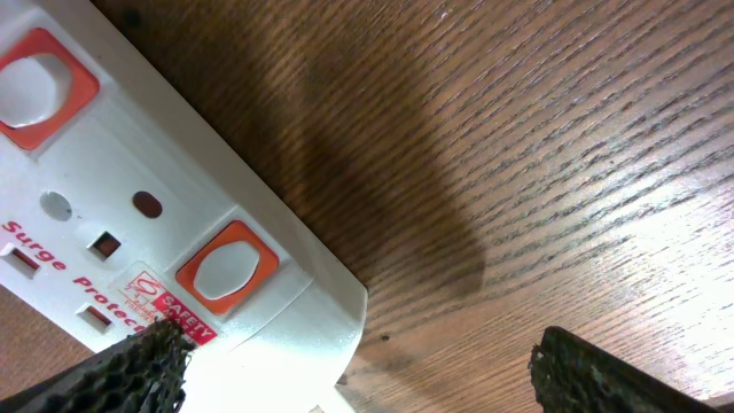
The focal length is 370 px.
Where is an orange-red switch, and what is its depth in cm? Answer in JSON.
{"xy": [235, 262], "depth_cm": 9.0}
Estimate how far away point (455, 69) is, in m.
0.09
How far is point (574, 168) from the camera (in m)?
0.10
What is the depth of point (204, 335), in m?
0.10
